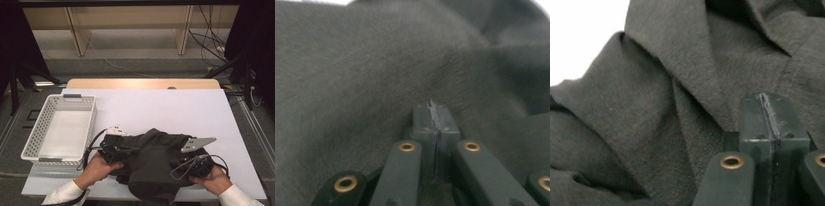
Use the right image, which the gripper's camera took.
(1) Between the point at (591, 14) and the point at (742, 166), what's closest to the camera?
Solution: The point at (742, 166)
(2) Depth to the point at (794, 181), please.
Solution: 0.082 metres
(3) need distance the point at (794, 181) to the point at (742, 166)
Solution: 0.022 metres
